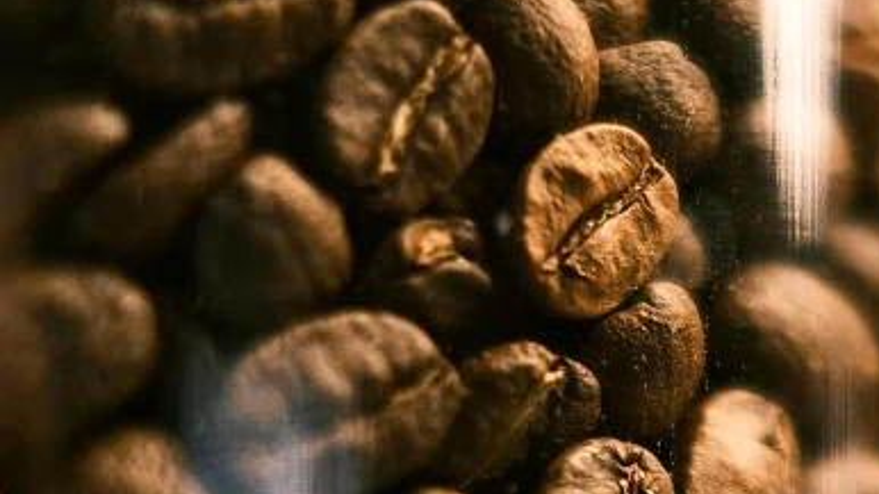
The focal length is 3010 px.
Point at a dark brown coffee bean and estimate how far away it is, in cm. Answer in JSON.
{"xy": [340, 404], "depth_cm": 13.0}
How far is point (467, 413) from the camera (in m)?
0.13
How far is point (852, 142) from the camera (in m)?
0.15
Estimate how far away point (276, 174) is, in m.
0.13
